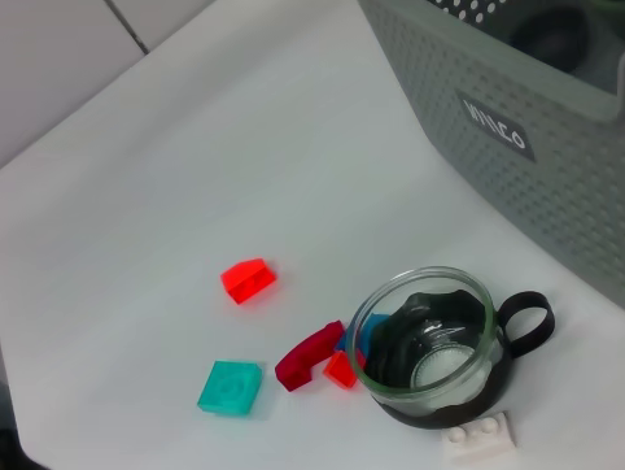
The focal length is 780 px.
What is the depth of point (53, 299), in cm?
64.9
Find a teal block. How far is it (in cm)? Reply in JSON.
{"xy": [228, 394], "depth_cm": 47.5}
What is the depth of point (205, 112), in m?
0.701
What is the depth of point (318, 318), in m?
0.490
